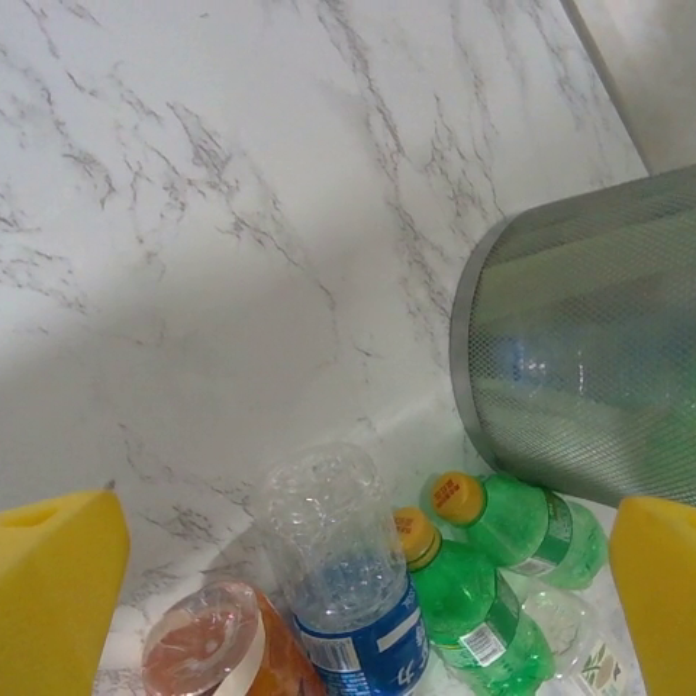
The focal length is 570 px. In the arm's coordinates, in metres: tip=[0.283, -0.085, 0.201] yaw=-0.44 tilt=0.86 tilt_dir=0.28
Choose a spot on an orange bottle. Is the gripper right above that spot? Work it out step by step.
Orange bottle: pixel (206, 644)
Going straight down, the gripper lands at: (76, 414)
Error right in the image ~ 0.038 m
Error up in the image ~ -0.092 m
Image right, in the arm's axes = (cos(yaw), sin(yaw)) = (cos(-0.44), sin(-0.44)) = (0.905, -0.426)
Image up, in the arm's axes = (-sin(yaw), cos(yaw)) = (0.426, 0.905)
Move = error right * image right + error up * image up = 0.038 * (0.905, -0.426) + (-0.092) * (0.426, 0.905) = (-0.005, -0.099) m
New position = tip + move = (0.283, -0.085) + (-0.005, -0.099) = (0.278, -0.184) m
Length of the move = sqrt((-0.005)**2 + (-0.099)**2) = 0.099 m
Lined up (within 0.02 m)? 0.099 >= 0.02, so no
